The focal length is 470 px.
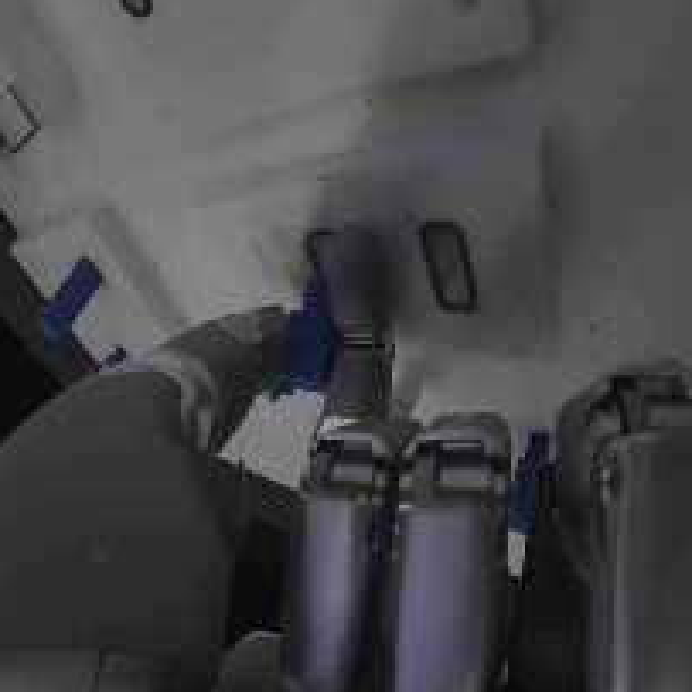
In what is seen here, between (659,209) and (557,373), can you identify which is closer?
(659,209)

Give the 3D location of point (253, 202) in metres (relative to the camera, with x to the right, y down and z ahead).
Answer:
(-0.027, -0.035, 0.135)

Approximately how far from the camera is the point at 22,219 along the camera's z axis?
0.832 feet

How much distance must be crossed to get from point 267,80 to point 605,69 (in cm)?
7.3

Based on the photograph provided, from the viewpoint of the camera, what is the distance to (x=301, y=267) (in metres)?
0.15

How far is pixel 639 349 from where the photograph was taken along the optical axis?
0.11 metres

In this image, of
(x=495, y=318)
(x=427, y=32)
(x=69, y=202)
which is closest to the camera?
(x=427, y=32)

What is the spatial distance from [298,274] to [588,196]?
0.09 metres

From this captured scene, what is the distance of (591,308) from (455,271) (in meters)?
0.04

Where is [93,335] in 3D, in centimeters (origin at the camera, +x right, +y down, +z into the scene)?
(-17.2, -0.7, 28.8)

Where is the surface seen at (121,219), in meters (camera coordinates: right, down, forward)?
(-0.103, -0.048, 0.195)

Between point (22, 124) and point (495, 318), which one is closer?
point (495, 318)

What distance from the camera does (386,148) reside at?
0.361 ft

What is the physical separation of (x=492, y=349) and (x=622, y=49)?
7.1 cm

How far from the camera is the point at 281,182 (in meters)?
0.13

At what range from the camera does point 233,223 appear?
14.6cm

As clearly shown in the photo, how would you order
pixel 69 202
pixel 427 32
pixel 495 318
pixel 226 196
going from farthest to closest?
pixel 69 202 → pixel 226 196 → pixel 495 318 → pixel 427 32

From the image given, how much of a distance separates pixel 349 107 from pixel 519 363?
77mm

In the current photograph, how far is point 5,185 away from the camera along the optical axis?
0.24 metres

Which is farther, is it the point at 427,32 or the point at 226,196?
the point at 226,196

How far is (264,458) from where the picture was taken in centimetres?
31.7

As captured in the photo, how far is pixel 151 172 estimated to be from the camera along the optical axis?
0.534ft

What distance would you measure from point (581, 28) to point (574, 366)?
76 millimetres
